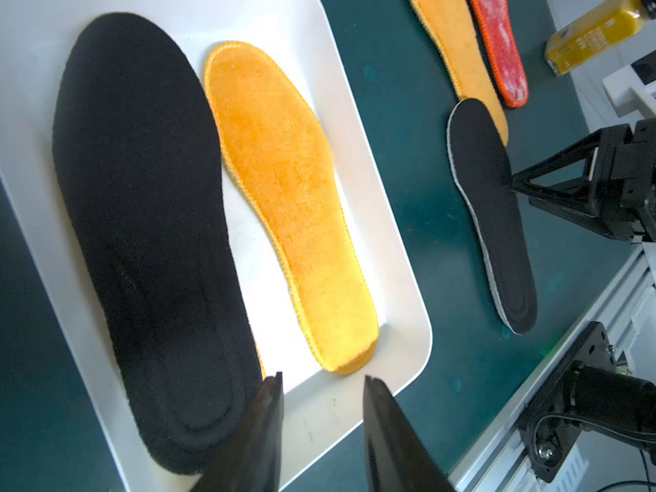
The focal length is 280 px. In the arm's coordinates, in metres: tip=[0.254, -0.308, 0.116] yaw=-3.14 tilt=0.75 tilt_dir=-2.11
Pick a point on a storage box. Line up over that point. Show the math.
Storage box: pixel (379, 255)
Where the gripper would land: (262, 342)
Offset right in the picture ≈ 0.085 m
Offset up in the picture ≈ 0.056 m
Picture right, in the arm's axes = (cos(yaw), sin(yaw)) = (cos(-3.14), sin(-3.14)) = (-1.000, -0.002)
Picture up, in the arm's axes = (-sin(yaw), cos(yaw)) = (0.002, -1.000)
Move = offset right × picture right + offset up × picture up = 0.085 × (-1.000, -0.002) + 0.056 × (0.002, -1.000) = (-0.085, -0.056) m
New position = tip + move = (0.254, -0.308) + (-0.085, -0.056) = (0.169, -0.364) m
Length of the move = √((-0.085)² + (-0.056)²) = 0.102 m
Lined up to begin with (within 0.02 m)? 0.102 ≥ 0.02, so no
